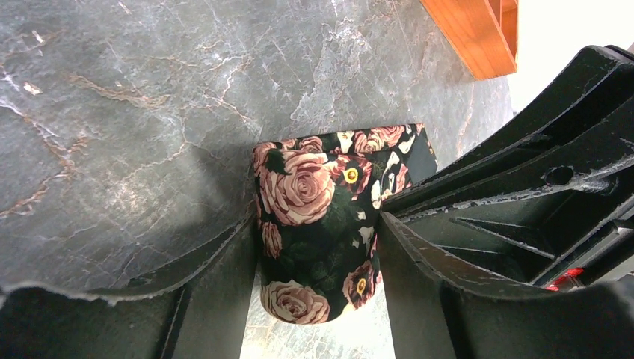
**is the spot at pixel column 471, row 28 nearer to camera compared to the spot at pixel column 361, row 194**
no

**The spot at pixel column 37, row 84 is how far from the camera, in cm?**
Depth: 9.6 cm.

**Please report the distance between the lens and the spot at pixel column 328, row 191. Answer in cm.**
I'd say 11.5 cm.

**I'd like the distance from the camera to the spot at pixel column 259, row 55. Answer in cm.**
Approximately 15.8 cm.

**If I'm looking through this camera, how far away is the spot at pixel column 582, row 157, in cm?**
12.2 cm from the camera.

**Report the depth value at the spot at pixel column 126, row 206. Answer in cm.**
11.3 cm from the camera.

